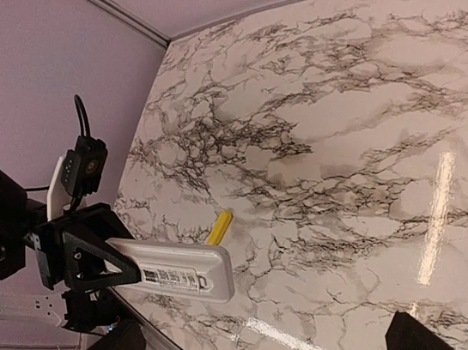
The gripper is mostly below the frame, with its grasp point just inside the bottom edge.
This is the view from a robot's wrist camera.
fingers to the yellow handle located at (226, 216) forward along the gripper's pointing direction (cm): 34
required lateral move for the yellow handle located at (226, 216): left
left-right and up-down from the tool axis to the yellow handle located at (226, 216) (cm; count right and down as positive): [-6, 16]
